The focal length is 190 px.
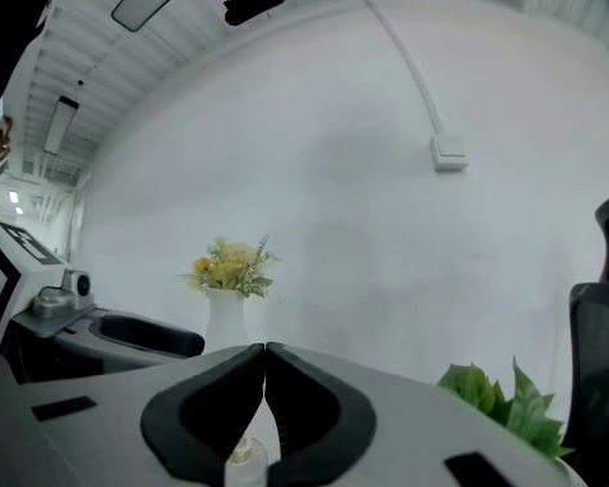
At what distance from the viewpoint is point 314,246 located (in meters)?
0.536

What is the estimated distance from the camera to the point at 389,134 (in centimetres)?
51.0

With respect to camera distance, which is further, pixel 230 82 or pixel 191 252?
pixel 230 82

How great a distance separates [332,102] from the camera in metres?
0.574

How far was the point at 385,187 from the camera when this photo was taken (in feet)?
1.638

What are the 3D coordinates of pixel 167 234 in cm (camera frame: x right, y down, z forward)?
(-62.9, -4.1, 74.0)

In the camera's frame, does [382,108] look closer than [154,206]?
Yes

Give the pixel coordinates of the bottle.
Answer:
(244, 467)

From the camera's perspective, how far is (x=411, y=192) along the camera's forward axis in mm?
479

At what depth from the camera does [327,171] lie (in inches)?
21.72

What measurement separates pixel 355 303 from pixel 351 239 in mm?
164

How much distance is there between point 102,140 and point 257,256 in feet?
10.476

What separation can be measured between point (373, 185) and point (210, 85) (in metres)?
1.053

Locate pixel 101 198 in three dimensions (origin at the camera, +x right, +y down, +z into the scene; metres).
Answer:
(-1.904, -0.433, 1.170)

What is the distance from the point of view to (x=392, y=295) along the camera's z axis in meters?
0.463

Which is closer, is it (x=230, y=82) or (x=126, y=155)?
(x=230, y=82)

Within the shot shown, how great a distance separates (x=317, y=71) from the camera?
23.97 inches

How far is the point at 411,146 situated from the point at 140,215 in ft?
4.268
